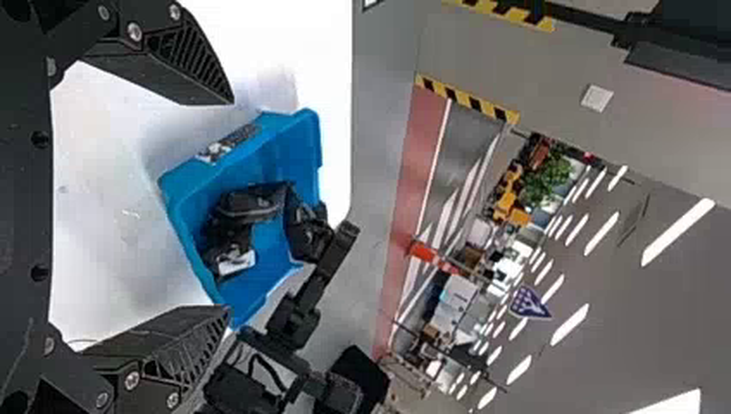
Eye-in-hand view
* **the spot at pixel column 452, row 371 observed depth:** 7.53 m.
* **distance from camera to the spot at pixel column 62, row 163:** 0.35 m.
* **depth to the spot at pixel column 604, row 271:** 5.30 m.
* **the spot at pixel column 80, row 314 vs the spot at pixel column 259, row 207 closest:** The spot at pixel column 80, row 314.
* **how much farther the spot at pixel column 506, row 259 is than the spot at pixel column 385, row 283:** 4.08 m.
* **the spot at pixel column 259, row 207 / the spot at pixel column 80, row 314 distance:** 0.25 m.
